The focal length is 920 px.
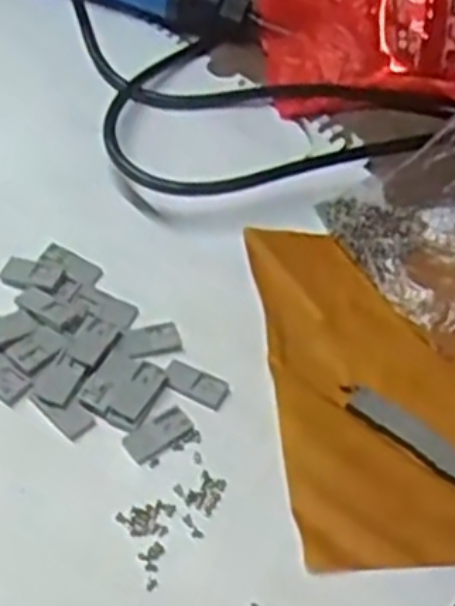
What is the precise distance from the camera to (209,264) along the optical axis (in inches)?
17.43

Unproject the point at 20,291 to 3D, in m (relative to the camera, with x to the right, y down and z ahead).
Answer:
(-0.094, -0.005, 0.415)

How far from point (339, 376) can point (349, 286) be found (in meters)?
0.055

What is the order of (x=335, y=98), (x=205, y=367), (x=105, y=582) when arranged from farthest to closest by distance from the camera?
(x=335, y=98)
(x=205, y=367)
(x=105, y=582)

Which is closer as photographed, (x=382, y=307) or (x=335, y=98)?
(x=382, y=307)

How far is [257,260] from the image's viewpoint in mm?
443

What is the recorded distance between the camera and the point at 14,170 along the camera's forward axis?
0.475m

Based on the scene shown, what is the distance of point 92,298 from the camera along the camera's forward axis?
1.364 ft

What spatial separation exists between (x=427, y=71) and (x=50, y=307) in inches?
10.60

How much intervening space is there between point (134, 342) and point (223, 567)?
4.38 inches

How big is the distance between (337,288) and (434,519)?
12.6 centimetres

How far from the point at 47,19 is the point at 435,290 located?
0.303m

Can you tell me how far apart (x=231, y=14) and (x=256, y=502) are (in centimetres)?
32.2

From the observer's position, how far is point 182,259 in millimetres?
446

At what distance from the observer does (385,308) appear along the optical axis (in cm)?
43.3

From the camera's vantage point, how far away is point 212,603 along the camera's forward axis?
33.0 cm

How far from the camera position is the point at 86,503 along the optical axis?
35.3 cm

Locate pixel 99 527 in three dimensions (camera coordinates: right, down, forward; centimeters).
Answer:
(-4.9, 8.5, 34.7)

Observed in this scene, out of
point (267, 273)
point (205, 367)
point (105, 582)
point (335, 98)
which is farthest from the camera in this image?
point (335, 98)

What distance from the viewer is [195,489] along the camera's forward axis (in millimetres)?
359

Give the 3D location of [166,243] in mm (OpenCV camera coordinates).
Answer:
(-30, -29, 453)

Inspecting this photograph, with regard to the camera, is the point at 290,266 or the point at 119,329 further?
the point at 290,266
